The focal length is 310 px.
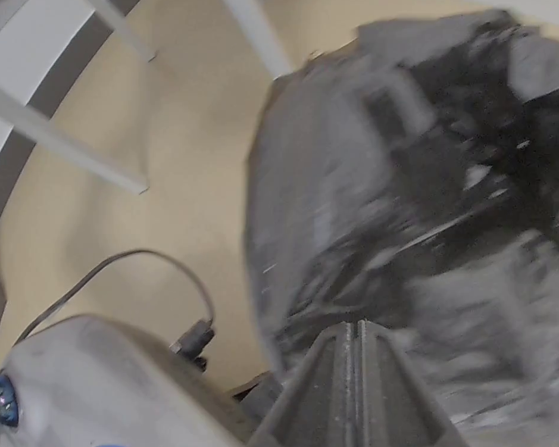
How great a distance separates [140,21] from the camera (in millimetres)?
797

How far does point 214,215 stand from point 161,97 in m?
0.329

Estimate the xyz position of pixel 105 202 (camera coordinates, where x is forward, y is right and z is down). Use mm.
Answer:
(614, -360, -33)

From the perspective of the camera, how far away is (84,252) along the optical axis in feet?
2.001

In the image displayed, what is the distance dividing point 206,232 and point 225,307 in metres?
0.116

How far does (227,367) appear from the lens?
0.419 meters

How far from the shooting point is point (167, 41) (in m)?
0.689

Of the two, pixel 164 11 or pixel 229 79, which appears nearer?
pixel 229 79

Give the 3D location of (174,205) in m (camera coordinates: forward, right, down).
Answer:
(0.524, -0.177, -0.028)

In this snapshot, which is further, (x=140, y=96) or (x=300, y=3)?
(x=140, y=96)

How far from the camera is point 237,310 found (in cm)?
42.7

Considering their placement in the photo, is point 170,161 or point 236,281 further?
point 170,161

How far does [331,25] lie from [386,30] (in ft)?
1.422

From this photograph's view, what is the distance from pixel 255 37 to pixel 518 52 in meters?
0.279

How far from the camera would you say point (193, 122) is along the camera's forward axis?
0.558 meters

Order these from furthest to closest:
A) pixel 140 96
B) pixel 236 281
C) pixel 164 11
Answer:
pixel 164 11
pixel 140 96
pixel 236 281

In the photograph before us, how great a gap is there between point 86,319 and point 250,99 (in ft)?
1.380

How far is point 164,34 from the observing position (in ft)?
2.323

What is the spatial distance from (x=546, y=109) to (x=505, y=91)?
0.089 ft

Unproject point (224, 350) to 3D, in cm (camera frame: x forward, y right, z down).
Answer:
(42.4, -7.9, 17.4)

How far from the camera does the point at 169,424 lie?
0.169m

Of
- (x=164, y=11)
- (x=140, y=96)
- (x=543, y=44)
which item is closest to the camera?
(x=543, y=44)

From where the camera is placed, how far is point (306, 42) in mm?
504
